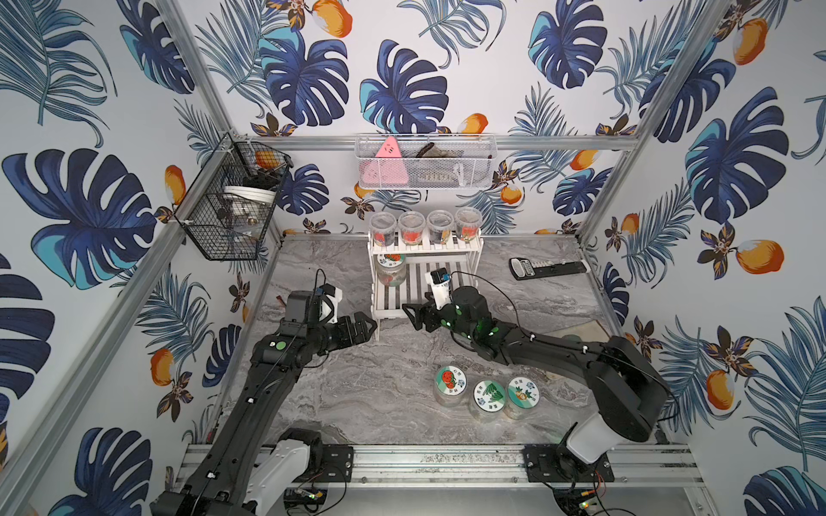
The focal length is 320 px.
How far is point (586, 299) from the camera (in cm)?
106.8
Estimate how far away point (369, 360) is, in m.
0.93
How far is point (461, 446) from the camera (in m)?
0.79
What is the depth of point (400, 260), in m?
0.88
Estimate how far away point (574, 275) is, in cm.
113.3
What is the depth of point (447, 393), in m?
0.79
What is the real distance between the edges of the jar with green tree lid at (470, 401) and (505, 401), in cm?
8.5
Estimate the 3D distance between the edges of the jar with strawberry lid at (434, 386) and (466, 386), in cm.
8.1
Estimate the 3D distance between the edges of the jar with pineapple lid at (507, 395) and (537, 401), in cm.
7.5
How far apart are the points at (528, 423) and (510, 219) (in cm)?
71.9
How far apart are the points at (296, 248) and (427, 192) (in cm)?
53.2
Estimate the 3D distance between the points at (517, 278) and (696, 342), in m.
0.49
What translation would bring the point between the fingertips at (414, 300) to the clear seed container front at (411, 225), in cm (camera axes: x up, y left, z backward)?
19.0, 0.5, 4.6
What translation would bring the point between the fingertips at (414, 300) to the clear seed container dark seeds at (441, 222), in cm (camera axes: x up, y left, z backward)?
19.7, -6.8, 4.1
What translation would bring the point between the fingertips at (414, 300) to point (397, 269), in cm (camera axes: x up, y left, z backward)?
8.2, 4.6, -3.8
